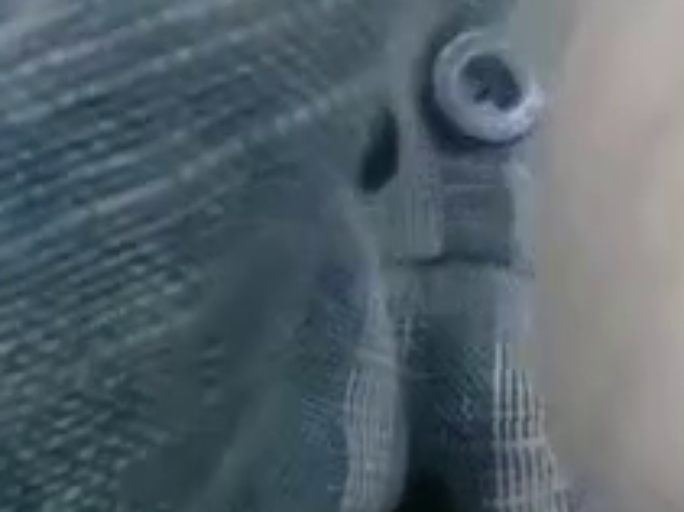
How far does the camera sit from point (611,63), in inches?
Close to 5.1 inches.

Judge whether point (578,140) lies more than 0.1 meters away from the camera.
Yep.

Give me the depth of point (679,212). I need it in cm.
Estimated at 12.8 centimeters.

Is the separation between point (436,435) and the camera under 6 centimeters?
Nope.

